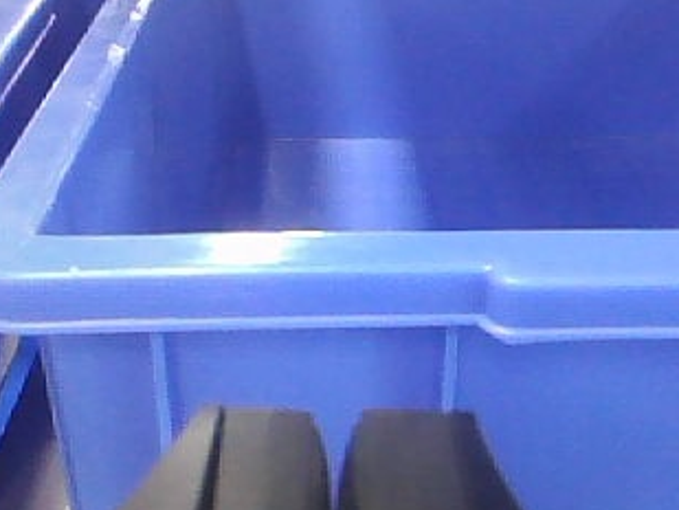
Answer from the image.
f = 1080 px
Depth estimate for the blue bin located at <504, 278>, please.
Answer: Its depth is about 0.238m.
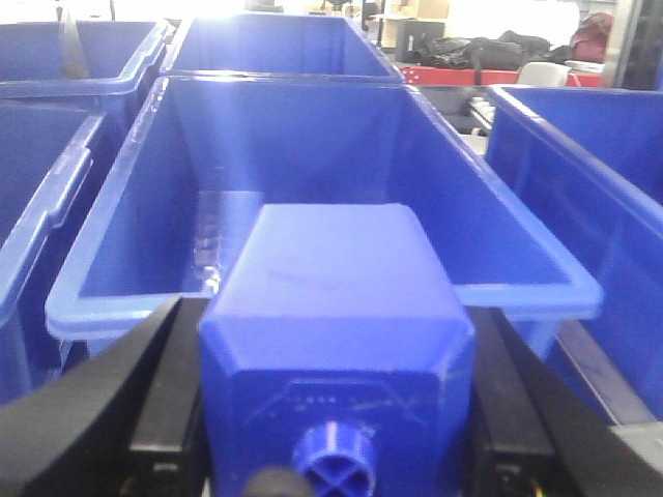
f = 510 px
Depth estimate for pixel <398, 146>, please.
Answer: Its depth is about 0.720m.
